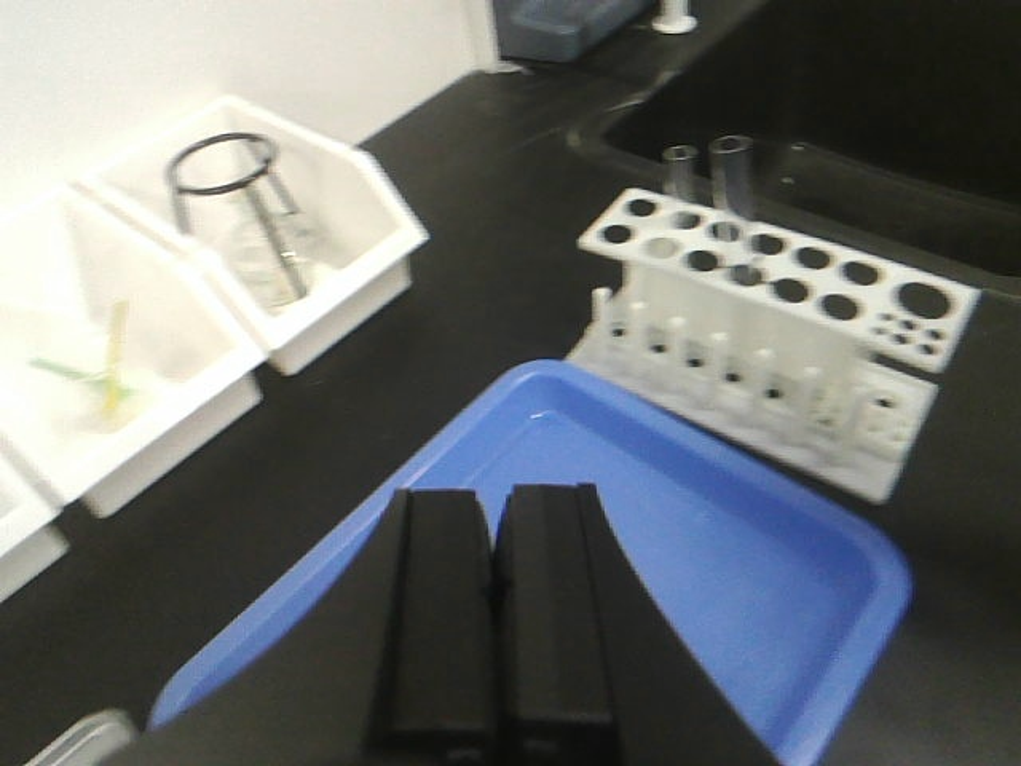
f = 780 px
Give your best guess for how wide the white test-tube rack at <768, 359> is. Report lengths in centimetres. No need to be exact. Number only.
13
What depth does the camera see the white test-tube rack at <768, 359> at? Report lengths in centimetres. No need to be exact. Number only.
47
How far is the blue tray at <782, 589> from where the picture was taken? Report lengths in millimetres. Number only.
432
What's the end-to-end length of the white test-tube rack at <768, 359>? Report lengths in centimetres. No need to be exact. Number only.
29
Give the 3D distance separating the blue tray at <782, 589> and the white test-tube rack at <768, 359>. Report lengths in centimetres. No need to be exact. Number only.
13
